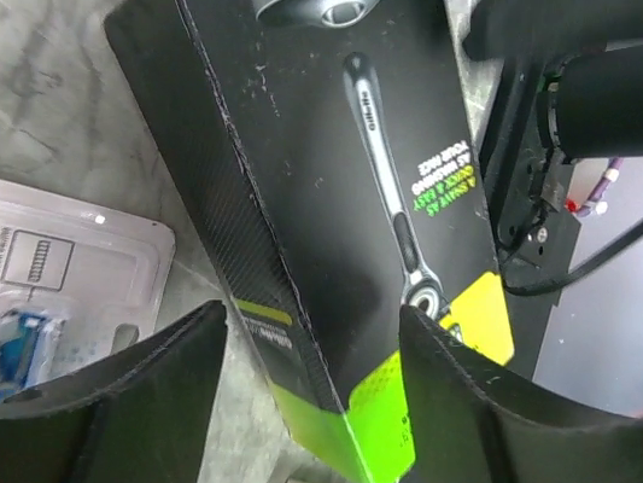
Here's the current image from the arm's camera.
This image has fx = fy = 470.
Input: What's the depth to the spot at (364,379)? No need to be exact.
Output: approx. 6 inches
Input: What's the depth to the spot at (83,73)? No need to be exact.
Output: approx. 6 inches
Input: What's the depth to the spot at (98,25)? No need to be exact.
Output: approx. 6 inches
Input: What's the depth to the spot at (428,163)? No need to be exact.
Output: approx. 7 inches
